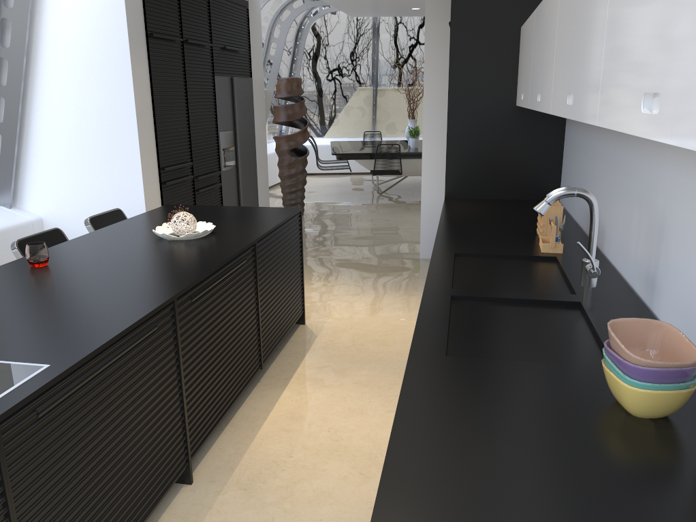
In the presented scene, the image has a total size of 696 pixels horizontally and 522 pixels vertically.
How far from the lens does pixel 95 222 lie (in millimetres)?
3953

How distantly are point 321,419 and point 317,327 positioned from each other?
4.22 ft

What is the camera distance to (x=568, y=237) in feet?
10.6

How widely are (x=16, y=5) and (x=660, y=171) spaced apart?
15.3 feet

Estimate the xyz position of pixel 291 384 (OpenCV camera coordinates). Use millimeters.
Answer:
(-324, 710, 3478)

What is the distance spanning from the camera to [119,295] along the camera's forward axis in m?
2.37

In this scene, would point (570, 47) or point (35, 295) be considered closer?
point (570, 47)

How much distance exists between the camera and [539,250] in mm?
2966

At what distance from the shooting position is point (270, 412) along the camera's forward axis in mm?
3167

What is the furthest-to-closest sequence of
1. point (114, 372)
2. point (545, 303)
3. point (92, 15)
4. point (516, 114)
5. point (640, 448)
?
point (92, 15) → point (516, 114) → point (545, 303) → point (114, 372) → point (640, 448)

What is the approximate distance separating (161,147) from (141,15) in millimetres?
1026

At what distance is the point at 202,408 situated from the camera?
2.68 m

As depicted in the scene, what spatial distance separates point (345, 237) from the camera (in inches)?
276

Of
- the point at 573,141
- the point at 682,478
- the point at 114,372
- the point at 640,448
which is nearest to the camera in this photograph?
the point at 682,478

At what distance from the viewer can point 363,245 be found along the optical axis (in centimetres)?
666

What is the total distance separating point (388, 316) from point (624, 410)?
121 inches

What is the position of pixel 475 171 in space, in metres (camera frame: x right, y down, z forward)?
(0.93, -0.65, 4.40)

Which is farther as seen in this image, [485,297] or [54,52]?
[54,52]

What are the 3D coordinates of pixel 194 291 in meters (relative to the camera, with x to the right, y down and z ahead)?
(-0.65, 0.13, 2.56)

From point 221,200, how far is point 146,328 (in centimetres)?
427

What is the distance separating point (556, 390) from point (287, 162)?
6.75m

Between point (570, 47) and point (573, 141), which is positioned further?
point (573, 141)

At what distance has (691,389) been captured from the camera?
1.37 m
